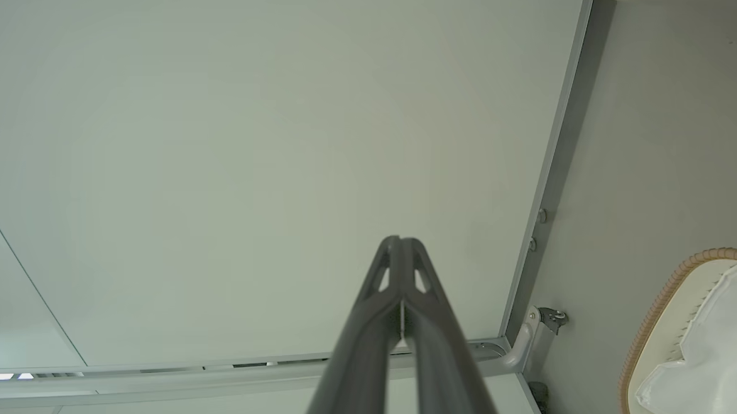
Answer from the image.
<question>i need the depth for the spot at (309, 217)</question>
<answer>74.7 centimeters.</answer>
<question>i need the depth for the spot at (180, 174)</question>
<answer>68.5 centimeters.</answer>
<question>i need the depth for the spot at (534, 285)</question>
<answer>91.9 centimeters.</answer>
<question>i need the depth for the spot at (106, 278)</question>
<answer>77.4 centimeters.</answer>
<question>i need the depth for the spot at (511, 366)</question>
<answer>85.2 centimeters.</answer>
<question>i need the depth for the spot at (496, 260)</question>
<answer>85.5 centimeters.</answer>
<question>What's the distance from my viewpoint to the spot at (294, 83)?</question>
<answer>63.3 centimeters.</answer>
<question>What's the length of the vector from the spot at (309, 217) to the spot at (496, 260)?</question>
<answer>47.1 centimeters.</answer>
